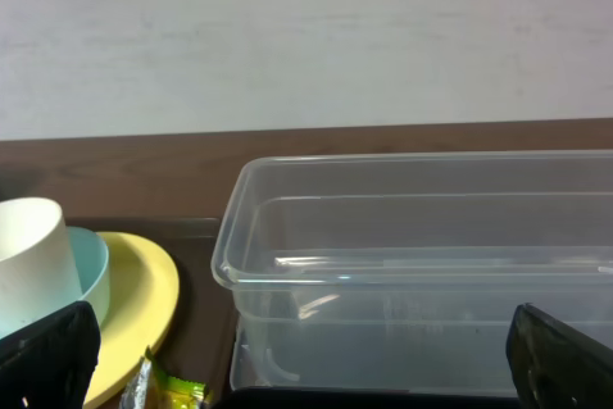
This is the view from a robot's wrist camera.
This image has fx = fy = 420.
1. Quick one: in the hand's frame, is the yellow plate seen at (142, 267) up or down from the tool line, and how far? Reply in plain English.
The up/down move of the end effector in its own frame that lines it up with the yellow plate seen at (142, 267) is 5.3 in down.
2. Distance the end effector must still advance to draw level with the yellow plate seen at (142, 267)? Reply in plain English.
The remaining forward travel before the fingers are even with the yellow plate seen at (142, 267) is 8.5 in.
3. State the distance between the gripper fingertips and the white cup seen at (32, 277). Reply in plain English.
Straight-line range from the fingertips to the white cup seen at (32, 277): 9.0 in.
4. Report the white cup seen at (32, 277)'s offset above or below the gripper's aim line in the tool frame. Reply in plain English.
The up/down move of the end effector in its own frame that lines it up with the white cup seen at (32, 277) is 3.3 in down.
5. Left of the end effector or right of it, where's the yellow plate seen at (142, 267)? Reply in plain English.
For alignment with the yellow plate seen at (142, 267), the direction of travel is left.
